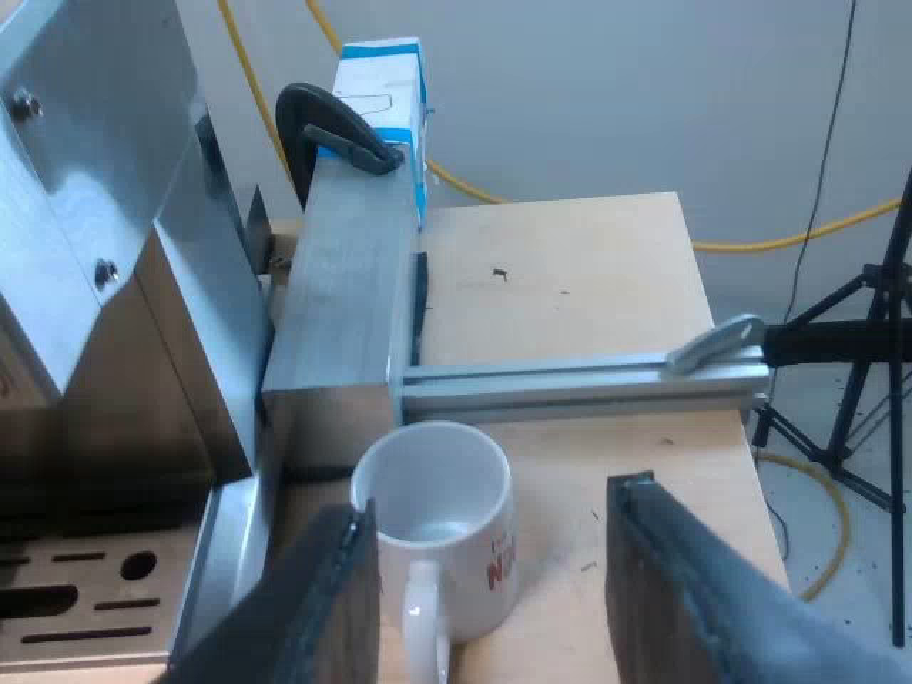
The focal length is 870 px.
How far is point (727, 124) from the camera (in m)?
1.290
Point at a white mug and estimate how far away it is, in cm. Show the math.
Position in the image: (438, 483)
Edges: (412, 425), (476, 637)
Size in pixels = sqrt((476 - 412)**2 + (637 - 425)**2) = 221 px
Actual size ~ 11.9 cm
Distance = focal length * actual size / size in pixels = 870 * 11.9 / 221 = 46.8 cm
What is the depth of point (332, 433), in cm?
54.0
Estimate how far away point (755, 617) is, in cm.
8.5
